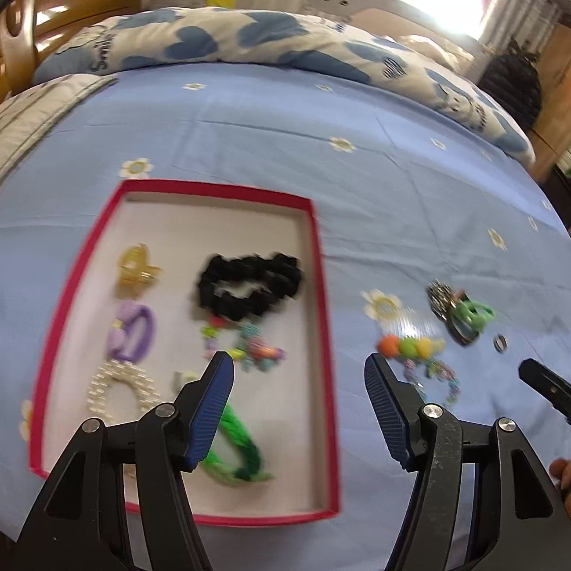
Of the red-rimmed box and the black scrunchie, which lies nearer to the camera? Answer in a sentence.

Of the red-rimmed box and the black scrunchie, the lower depth value goes to the black scrunchie.

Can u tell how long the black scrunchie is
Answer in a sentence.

The actual length of the black scrunchie is close to 8.0 cm.

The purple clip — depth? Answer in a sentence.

In camera coordinates, the purple clip has a depth of 18.2 cm.

